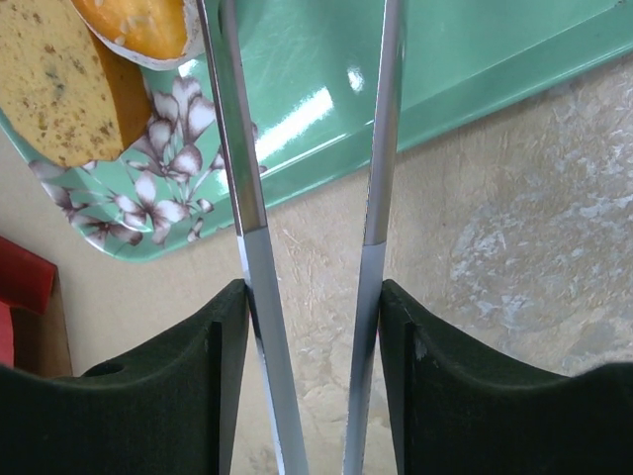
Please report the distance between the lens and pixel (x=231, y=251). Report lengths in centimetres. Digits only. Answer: 23.8
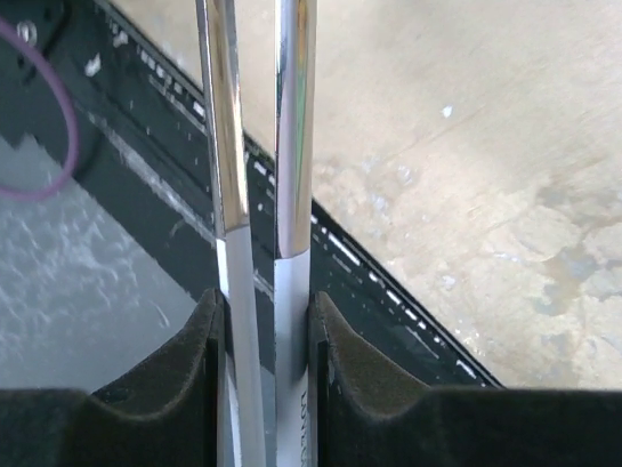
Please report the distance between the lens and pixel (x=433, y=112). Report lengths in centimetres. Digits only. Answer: 30.6
